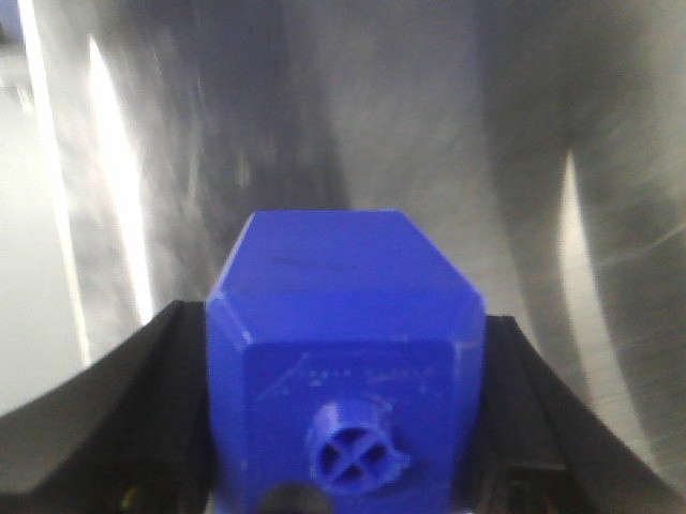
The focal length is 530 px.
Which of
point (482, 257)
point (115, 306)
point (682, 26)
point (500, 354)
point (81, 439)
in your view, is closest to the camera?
point (81, 439)

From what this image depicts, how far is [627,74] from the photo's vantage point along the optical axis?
282mm

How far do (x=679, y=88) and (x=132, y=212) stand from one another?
0.948ft

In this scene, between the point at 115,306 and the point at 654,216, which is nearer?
the point at 115,306

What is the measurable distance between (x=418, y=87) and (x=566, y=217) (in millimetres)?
100

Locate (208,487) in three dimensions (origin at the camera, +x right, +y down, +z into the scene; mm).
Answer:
(-20, 42, 88)

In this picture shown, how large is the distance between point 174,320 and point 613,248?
0.242m

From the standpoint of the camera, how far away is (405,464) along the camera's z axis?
0.080m

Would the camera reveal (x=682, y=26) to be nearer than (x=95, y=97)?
No

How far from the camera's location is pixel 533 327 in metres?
0.263

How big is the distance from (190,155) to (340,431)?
0.192 meters

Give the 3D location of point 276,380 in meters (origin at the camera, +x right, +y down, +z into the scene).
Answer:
(-0.008, 0.021, 0.076)

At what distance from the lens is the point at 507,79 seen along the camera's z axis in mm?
271

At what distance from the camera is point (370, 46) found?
0.261 m

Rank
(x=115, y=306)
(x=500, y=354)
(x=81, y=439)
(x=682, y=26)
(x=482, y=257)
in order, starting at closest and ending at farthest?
(x=81, y=439)
(x=500, y=354)
(x=115, y=306)
(x=482, y=257)
(x=682, y=26)

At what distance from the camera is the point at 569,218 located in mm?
270

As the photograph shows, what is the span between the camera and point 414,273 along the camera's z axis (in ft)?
0.301

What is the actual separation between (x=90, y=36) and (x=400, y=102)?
14.7 cm

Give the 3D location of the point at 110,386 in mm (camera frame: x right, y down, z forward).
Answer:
(-32, 23, 79)

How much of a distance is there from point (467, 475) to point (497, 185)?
0.656ft

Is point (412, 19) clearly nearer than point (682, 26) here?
Yes

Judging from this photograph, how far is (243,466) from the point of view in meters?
0.080

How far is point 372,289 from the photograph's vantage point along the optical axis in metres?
0.084
